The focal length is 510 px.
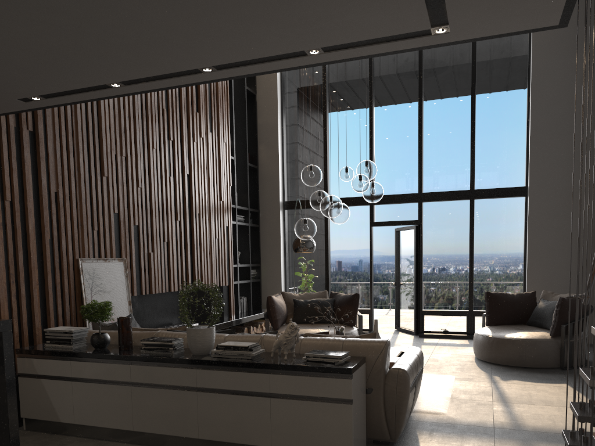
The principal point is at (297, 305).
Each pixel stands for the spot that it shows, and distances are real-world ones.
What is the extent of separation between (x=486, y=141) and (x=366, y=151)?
6.63 ft

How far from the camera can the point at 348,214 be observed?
554 cm

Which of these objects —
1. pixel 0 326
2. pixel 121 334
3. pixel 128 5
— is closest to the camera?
pixel 0 326

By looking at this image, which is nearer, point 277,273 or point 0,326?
point 0,326

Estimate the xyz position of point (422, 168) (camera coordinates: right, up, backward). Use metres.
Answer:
(2.17, 2.38, -8.83)

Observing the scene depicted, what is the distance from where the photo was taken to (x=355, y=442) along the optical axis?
3.36m

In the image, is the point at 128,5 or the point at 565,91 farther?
the point at 565,91

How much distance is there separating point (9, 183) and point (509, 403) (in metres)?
4.96

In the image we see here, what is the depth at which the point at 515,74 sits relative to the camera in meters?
8.26

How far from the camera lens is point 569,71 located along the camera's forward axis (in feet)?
25.5

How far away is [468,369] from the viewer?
6344 millimetres

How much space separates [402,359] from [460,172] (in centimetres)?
583

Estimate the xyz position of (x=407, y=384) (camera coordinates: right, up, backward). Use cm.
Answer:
(77, -56, -358)

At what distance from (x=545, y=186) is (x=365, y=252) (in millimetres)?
3120

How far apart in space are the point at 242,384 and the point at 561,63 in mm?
7465

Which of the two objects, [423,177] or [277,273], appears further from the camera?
[277,273]

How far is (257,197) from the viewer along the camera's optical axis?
381 inches

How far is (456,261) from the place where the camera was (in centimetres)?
884

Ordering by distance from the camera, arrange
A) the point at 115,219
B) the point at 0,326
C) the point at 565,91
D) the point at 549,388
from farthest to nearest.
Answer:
the point at 565,91 > the point at 115,219 > the point at 549,388 > the point at 0,326

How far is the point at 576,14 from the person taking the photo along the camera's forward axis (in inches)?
302

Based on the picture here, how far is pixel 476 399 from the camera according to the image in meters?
4.99

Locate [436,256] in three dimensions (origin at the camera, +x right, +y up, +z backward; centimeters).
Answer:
(244, 86, -895)

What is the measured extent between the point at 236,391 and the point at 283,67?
86.2 inches
